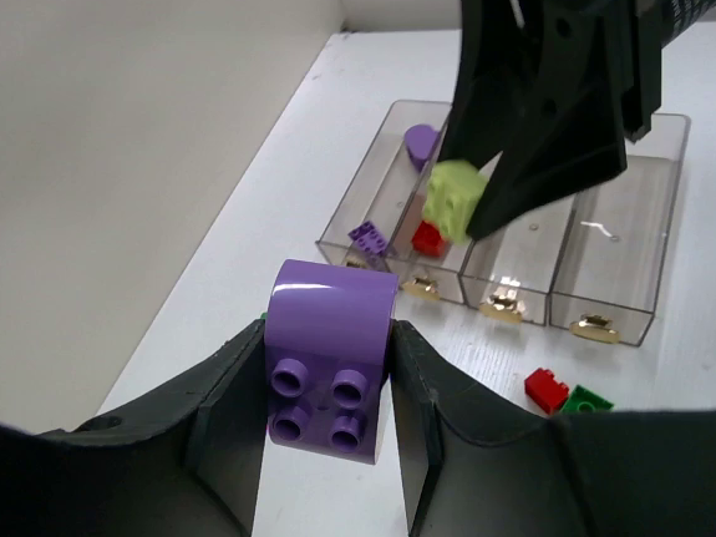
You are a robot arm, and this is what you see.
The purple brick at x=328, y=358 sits 12 cm from the camera.
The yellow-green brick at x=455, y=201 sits 24 cm from the camera.
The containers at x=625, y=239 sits 49 cm from the camera.
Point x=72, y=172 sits 49 cm from the camera.
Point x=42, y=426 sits 51 cm from the camera.
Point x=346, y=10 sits 86 cm from the camera.
